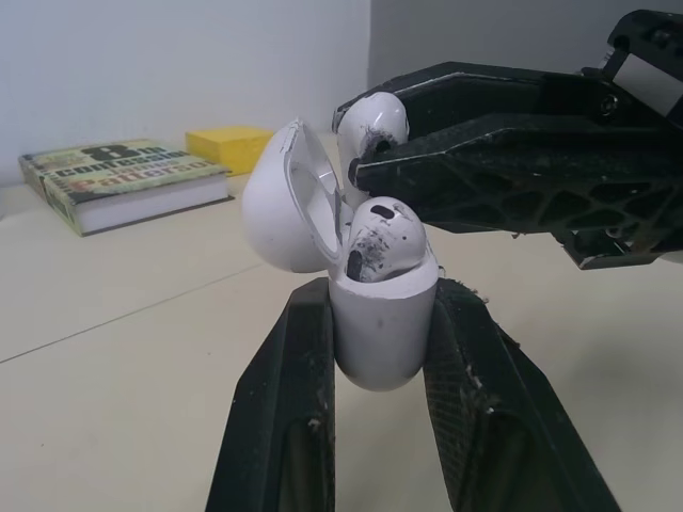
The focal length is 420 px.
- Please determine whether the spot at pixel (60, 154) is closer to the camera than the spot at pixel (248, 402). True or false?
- False.
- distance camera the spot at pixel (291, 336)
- 6.9 centimeters.
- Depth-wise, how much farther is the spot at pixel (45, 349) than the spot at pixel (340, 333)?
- 15.6 centimeters.
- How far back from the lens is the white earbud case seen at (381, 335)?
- 7.4 centimeters.
